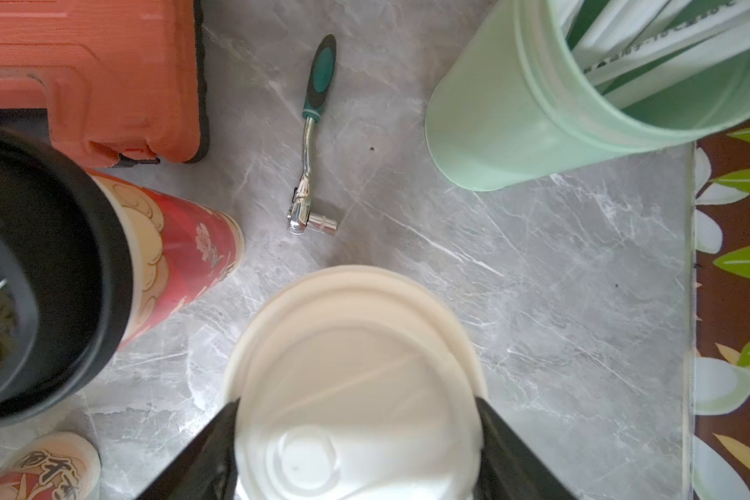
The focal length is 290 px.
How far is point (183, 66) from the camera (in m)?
0.207
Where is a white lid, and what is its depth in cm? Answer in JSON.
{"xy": [353, 374], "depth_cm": 8.2}
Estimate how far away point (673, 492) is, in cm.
28.9
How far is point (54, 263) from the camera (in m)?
0.080
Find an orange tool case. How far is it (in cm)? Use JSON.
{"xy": [97, 56], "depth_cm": 19.4}
